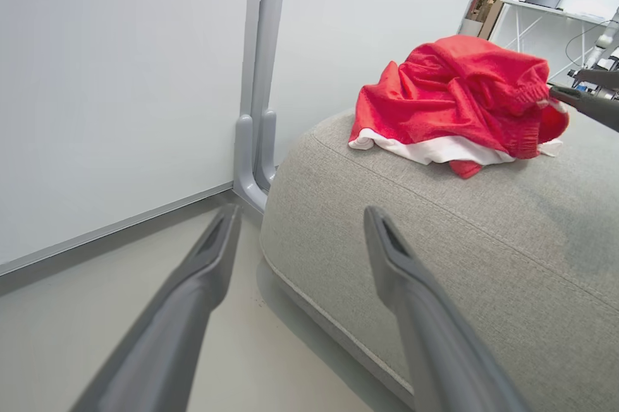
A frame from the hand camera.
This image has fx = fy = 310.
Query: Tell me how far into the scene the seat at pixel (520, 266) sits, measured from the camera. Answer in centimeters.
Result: Approximately 26.7 cm.
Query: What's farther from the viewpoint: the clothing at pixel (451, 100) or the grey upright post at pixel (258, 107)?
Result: The grey upright post, it's more distant.
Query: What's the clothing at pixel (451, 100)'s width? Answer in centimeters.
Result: Just about 21.1 cm.
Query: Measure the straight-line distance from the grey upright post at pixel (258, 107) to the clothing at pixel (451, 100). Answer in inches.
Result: approx 16.7 in
